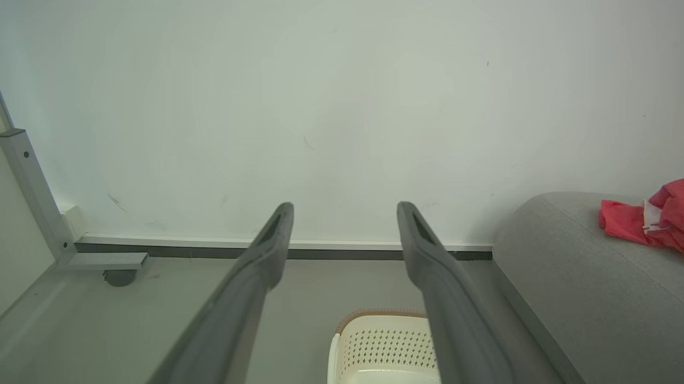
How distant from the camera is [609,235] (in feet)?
1.551

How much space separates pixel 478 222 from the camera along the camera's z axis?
77.4 centimetres

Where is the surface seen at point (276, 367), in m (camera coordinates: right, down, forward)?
(-0.129, 0.319, 0.498)

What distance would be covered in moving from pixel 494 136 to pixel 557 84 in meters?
0.185

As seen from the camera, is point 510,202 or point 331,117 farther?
point 510,202

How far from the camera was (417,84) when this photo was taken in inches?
22.08

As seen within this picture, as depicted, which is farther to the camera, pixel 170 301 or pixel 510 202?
pixel 510 202

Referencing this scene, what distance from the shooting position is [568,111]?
2.088ft

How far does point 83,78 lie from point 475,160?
2.880 ft

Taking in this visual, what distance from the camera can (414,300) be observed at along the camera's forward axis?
2.227 ft

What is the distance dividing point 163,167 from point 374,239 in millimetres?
555

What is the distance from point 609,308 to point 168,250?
37.37 inches

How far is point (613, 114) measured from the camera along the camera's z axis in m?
0.656

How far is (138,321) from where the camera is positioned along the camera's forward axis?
1.714 ft

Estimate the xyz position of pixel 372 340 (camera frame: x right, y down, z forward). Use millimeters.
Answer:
(58, 269, 508)

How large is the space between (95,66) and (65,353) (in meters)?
0.544

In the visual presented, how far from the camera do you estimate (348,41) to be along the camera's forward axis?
19.87 inches

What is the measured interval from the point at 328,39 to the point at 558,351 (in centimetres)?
78.2

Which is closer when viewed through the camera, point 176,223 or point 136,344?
point 136,344

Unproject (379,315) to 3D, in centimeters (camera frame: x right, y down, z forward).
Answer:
(7.0, 21.1, 48.8)

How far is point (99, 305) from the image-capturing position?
21.19 inches
